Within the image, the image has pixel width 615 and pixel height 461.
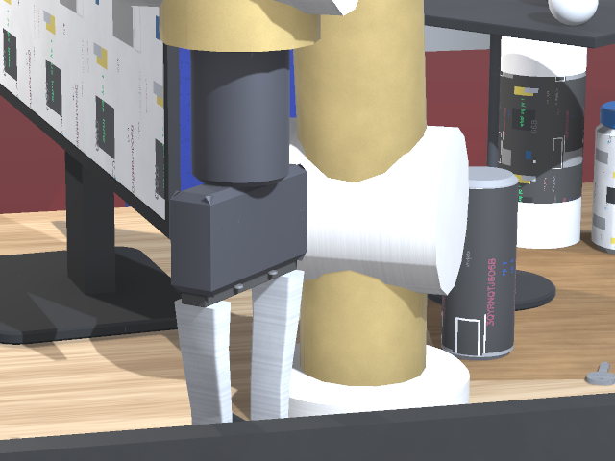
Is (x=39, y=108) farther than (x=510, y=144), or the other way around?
(x=510, y=144)

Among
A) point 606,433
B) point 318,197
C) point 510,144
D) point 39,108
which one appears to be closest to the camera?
point 606,433

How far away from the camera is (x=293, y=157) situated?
145.0 cm

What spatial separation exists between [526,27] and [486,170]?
0.109 metres

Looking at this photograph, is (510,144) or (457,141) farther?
(510,144)

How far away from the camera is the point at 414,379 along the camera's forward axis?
1487mm

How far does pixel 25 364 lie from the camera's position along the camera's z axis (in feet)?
5.341

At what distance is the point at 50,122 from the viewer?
1787 mm

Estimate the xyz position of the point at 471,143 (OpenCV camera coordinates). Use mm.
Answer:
(381, -202, 5265)

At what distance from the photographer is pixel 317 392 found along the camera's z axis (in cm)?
146.2

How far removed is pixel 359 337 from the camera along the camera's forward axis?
1466mm

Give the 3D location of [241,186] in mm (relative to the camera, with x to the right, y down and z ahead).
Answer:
(-34, -23, 1179)

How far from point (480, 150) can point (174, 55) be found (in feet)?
12.357

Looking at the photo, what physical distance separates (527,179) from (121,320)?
416 mm

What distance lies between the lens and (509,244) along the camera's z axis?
162.4cm

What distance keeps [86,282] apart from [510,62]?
0.420 m

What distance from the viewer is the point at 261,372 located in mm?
1251
